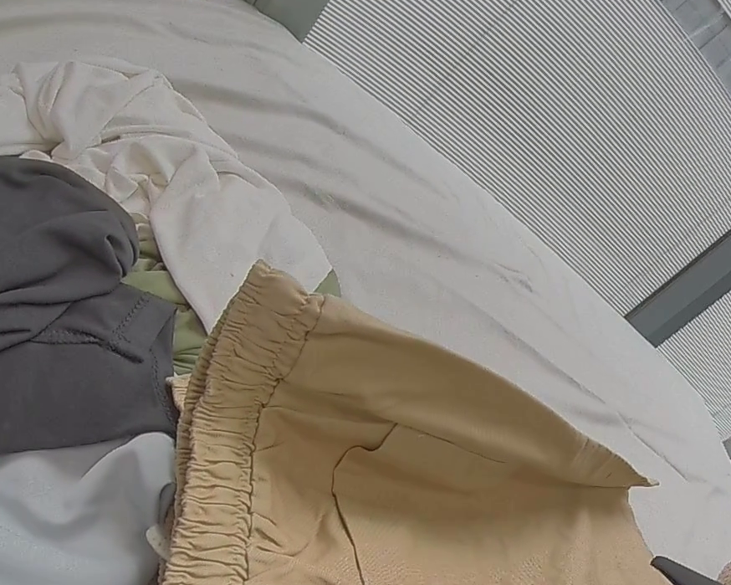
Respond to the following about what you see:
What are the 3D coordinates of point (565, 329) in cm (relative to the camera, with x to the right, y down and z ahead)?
(34.0, 5.3, 69.3)

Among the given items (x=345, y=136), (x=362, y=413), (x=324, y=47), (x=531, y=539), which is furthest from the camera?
(x=324, y=47)

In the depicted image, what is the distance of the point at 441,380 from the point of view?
19.1 centimetres

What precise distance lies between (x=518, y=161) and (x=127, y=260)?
45.35 inches

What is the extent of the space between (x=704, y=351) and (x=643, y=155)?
0.721 m

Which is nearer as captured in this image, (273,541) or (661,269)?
(273,541)

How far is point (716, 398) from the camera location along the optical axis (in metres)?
1.254

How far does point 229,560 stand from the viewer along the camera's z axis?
138 millimetres

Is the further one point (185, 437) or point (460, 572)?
point (460, 572)

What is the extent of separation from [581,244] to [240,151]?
1.111 meters

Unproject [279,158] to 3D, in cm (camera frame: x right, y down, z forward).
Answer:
(-9.8, -15.0, 50.6)

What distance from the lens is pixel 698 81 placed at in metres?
0.975

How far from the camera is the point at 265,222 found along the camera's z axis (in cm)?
34.5

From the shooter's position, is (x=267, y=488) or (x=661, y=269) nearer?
(x=267, y=488)

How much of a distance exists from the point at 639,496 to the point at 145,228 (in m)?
0.580

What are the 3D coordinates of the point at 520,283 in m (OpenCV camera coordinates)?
(0.256, -0.023, 0.707)

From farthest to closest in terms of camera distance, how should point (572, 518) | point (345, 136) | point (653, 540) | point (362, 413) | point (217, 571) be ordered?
point (345, 136)
point (653, 540)
point (572, 518)
point (362, 413)
point (217, 571)

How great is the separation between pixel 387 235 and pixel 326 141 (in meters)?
0.195

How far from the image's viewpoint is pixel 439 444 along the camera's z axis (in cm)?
20.8

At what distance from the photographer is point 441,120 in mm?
1177

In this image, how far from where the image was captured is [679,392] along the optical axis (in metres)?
1.006

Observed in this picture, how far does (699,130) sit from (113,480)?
1.474m

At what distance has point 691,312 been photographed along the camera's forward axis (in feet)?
3.736
